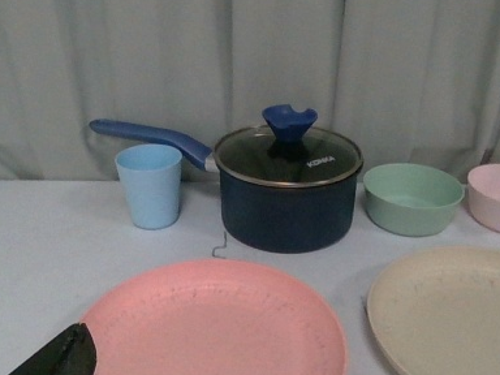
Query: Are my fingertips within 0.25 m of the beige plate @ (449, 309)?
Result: no
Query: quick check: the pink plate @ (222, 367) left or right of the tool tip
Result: left
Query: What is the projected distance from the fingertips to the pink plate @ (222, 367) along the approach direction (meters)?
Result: 0.235
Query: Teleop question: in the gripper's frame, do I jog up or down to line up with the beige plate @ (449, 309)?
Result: down
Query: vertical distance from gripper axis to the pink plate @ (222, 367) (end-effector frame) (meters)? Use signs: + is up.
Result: -0.253
